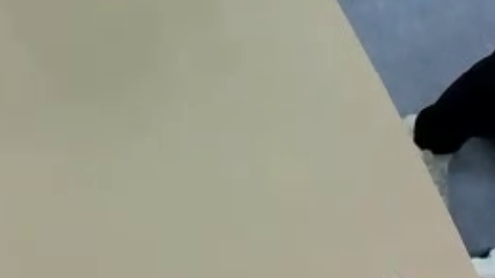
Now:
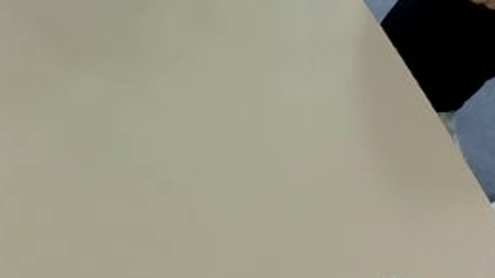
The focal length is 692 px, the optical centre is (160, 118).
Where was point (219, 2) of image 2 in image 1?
[220, 33]
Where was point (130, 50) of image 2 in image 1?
[127, 71]
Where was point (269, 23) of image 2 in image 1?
[266, 59]
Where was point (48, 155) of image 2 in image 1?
[36, 165]
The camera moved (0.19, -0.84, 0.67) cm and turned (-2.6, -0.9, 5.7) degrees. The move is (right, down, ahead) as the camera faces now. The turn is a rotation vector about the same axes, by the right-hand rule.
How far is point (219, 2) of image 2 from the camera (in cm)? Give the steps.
In image 1: (220, 33)
Lens distortion: small
Without the rotation = (220, 33) rotated by (2.6, 0.9, -5.7) degrees = (221, -5)
Shift in y = -5 − 2 = -7 px, too small to triangulate
Estimated depth ≈ 73.7 cm
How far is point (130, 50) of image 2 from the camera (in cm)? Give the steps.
In image 1: (127, 71)
Lens distortion: small
Without the rotation = (127, 71) rotated by (2.6, 0.9, -5.7) degrees = (132, 42)
Shift in y = 42 − 50 = -8 px, too small to triangulate
Estimated depth ≈ 70.2 cm
